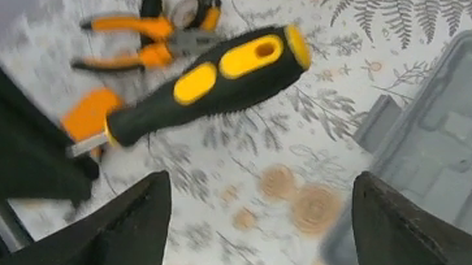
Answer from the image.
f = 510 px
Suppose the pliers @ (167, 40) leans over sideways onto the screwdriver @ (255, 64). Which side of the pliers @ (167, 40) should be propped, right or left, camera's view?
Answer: Right.
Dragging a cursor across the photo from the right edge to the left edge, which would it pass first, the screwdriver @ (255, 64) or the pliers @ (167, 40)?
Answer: The screwdriver.
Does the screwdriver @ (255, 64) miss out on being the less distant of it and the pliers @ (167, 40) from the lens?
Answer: No.
